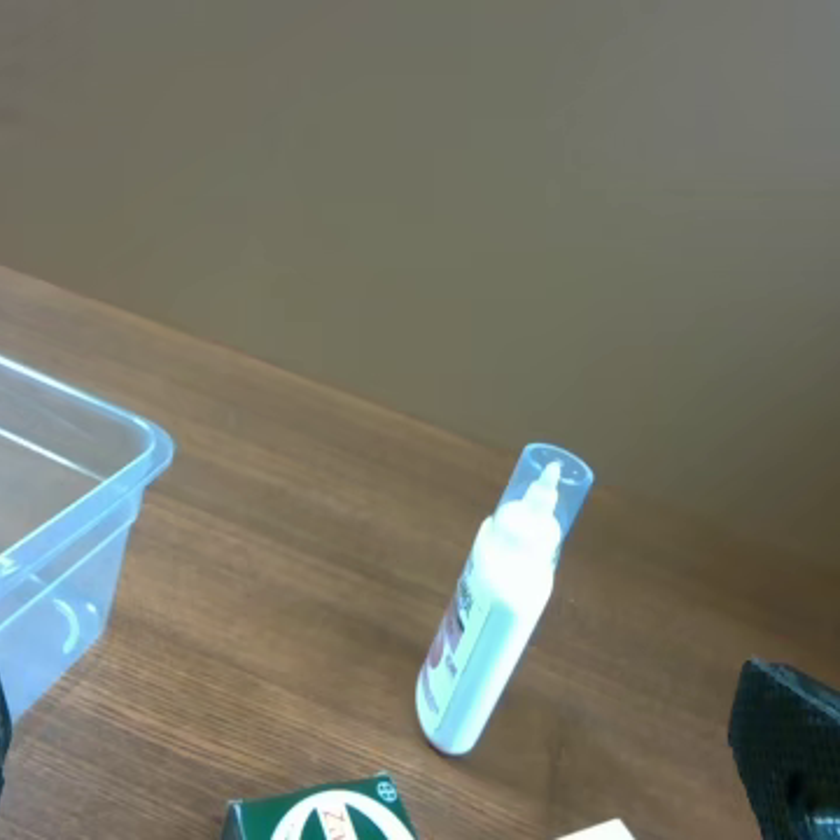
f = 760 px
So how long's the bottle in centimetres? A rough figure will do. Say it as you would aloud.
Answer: Fourteen centimetres.
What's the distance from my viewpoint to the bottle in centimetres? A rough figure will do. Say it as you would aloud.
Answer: Thirty centimetres.
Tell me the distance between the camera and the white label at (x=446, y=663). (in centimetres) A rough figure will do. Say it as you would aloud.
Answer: Thirty-two centimetres.
